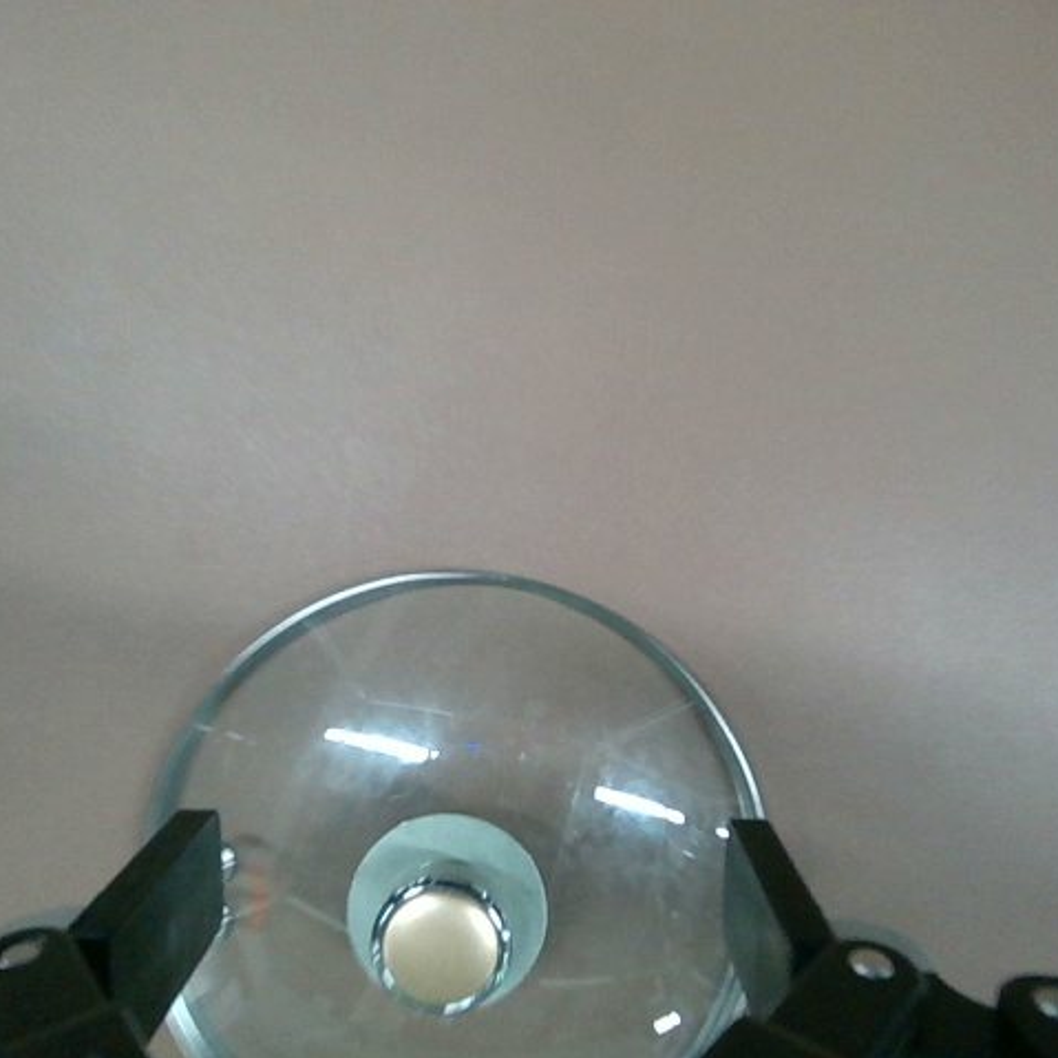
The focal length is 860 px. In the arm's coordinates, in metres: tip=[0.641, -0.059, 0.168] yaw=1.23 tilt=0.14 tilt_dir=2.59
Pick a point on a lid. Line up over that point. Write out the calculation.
Lid: pixel (478, 710)
Spot straight below the gripper: (490, 722)
Offset right in the image: about -0.005 m
Offset up in the image: about 0.005 m
Image right, in the arm's axes = (cos(yaw), sin(yaw)) = (cos(1.23), sin(1.23)) = (0.334, 0.942)
Image up, in the arm's axes = (-sin(yaw), cos(yaw)) = (-0.942, 0.334)
Move = offset right * image right + offset up * image up = -0.005 * (0.334, 0.942) + 0.005 * (-0.942, 0.334) = (-0.006, -0.003) m
New position = tip + move = (0.641, -0.059) + (-0.006, -0.003) = (0.635, -0.062) m
Distance to move = sqrt((-0.006)^2 + (-0.003)^2) = 0.007 m
Lined up before moving (within 0.02 m)? 0.007 < 0.02, so yes
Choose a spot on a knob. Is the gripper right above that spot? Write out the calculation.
Knob: pixel (440, 937)
Spot straight below the gripper: (490, 722)
Offset right in the image: about -0.016 m
Offset up in the image: about -0.060 m
Image right, in the arm's axes = (cos(yaw), sin(yaw)) = (cos(1.23), sin(1.23)) = (0.334, 0.942)
Image up, in the arm's axes = (-sin(yaw), cos(yaw)) = (-0.942, 0.334)
Move = offset right * image right + offset up * image up = -0.016 * (0.334, 0.942) + (-0.060) * (-0.942, 0.334) = (0.051, -0.035) m
New position = tip + move = (0.641, -0.059) + (0.051, -0.035) = (0.692, -0.094) m
Distance to move = sqrt(0.051^2 + (-0.035)^2) = 0.062 m
Lined up (within 0.02 m)? 0.062 >= 0.02, so no
